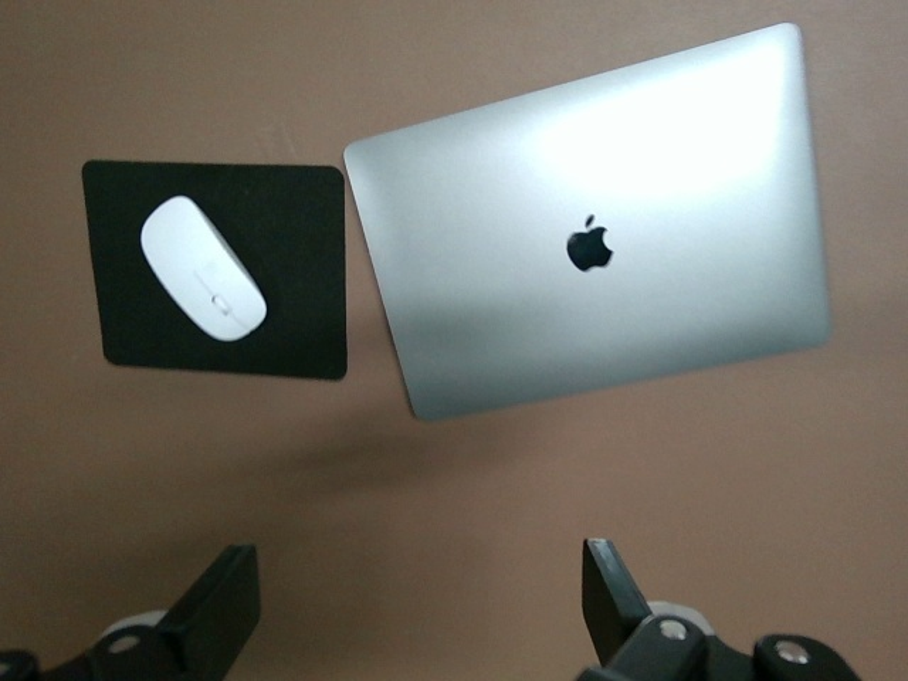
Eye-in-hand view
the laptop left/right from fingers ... Right by 0.111 m
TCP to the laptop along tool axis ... 0.229 m
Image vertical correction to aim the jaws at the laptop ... Up
